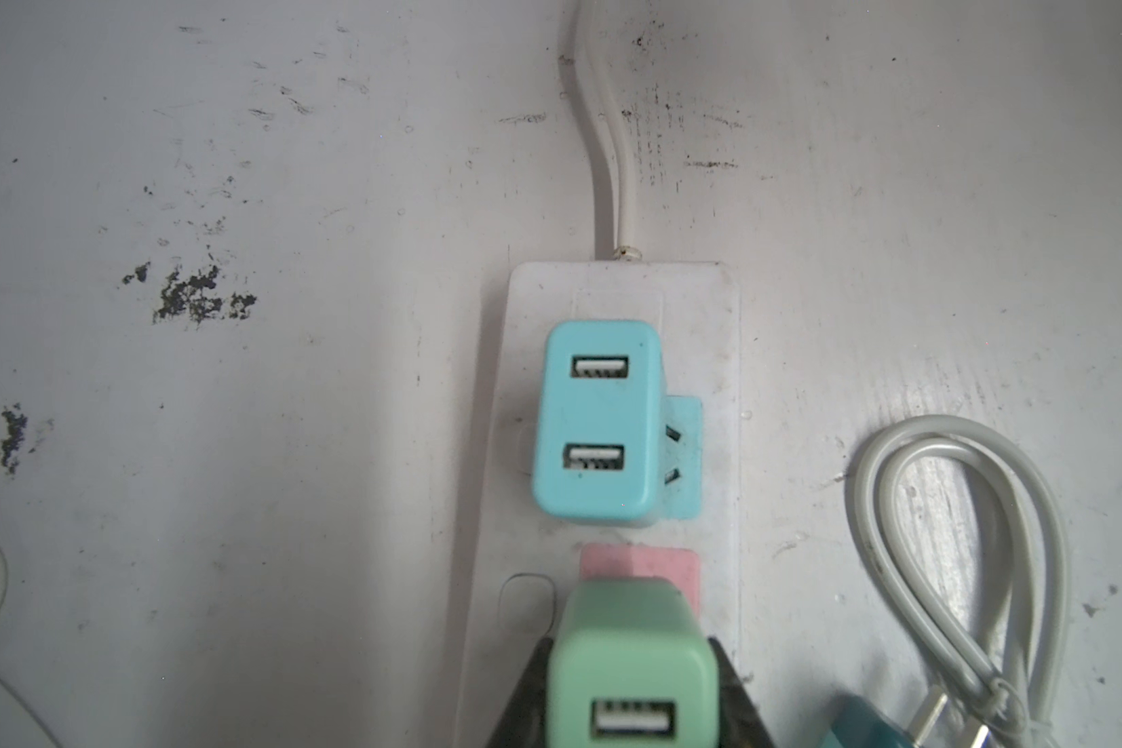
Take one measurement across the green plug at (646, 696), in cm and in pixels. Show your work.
Physical span ≈ 2.6 cm
Opposite edges: (546, 696), (718, 696)
Apparent span = 718 - 546 = 172 px
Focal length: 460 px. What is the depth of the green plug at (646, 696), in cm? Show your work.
Distance = focal length · physical span / apparent span = 460 · 2.6 / 172 = 7.0 cm
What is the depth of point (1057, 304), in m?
0.166
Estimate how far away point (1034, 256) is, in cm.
17.0
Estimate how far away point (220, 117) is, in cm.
22.1
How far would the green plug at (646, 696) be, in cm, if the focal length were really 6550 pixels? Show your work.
Distance = focal length · physical span / apparent span = 6550 · 2.6 / 172 = 99.0 cm
